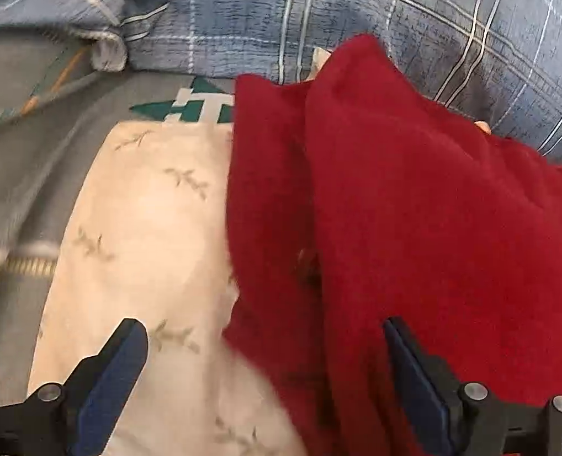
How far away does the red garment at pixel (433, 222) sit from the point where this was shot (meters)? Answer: 0.121
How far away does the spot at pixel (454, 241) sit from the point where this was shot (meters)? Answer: 0.119
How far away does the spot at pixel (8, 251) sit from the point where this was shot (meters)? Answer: 0.115
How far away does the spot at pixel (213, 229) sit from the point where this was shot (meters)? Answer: 0.143
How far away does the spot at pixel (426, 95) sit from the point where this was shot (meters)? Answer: 0.248
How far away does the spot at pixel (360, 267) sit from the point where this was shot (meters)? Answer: 0.111
